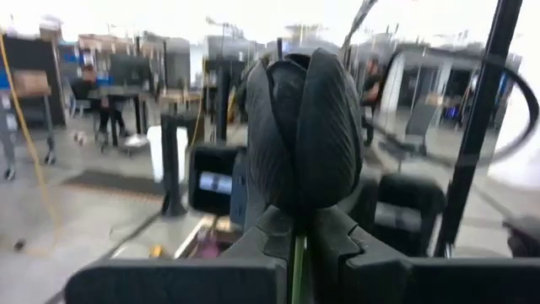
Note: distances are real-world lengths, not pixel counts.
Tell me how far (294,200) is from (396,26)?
486.6 centimetres

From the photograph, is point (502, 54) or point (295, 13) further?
point (295, 13)

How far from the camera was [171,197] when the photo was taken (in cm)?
257.5

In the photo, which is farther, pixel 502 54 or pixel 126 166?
pixel 126 166

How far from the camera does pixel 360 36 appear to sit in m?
4.22

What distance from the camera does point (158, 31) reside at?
183.81 inches

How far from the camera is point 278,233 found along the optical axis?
69 mm

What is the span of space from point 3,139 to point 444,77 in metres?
6.20

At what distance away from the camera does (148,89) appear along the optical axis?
4.32 metres

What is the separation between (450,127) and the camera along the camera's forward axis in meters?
4.69

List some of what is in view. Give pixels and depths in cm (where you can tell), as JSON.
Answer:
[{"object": "dark tulip-like bud", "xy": [305, 127], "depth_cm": 8.6}, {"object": "green stem", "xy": [298, 248]}]

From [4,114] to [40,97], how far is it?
19.97 inches

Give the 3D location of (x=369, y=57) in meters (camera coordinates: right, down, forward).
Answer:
(1.528, -1.541, 4.300)

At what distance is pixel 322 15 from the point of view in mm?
4313

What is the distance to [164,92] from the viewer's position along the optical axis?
4986mm

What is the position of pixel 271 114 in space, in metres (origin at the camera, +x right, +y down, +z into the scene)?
(0.000, -0.013, 0.090)

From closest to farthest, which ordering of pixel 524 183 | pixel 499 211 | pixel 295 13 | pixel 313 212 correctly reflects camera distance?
1. pixel 313 212
2. pixel 499 211
3. pixel 524 183
4. pixel 295 13

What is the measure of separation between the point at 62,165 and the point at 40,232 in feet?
5.60
